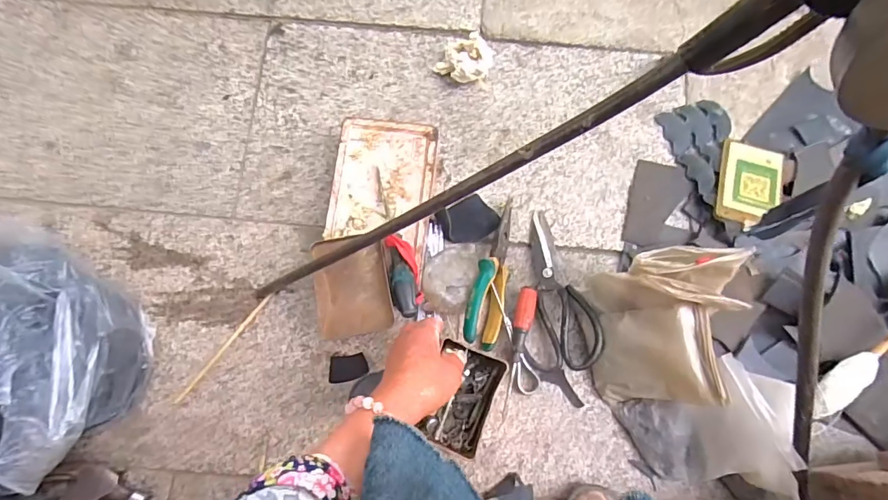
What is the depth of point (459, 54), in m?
0.593
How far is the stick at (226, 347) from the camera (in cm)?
54.8
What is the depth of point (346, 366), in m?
0.542
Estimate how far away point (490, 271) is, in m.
0.528
